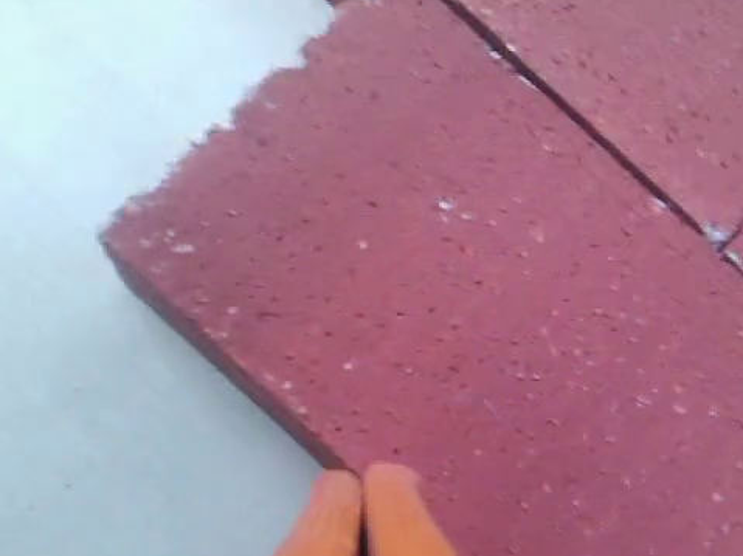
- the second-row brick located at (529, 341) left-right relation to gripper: right
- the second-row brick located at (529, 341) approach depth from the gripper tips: 0.089 metres
